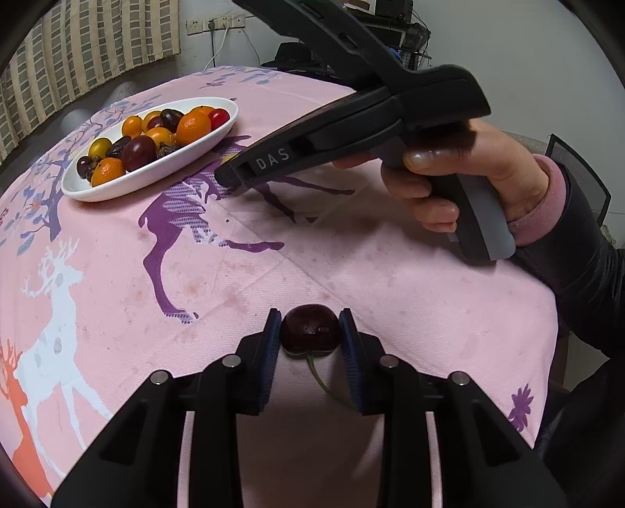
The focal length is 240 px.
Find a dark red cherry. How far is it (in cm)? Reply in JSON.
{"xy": [311, 330], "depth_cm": 10.7}
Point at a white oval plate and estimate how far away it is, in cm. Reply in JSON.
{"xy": [129, 184], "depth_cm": 16.1}
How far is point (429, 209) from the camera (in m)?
0.125
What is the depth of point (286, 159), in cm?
9.2
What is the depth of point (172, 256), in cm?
15.3
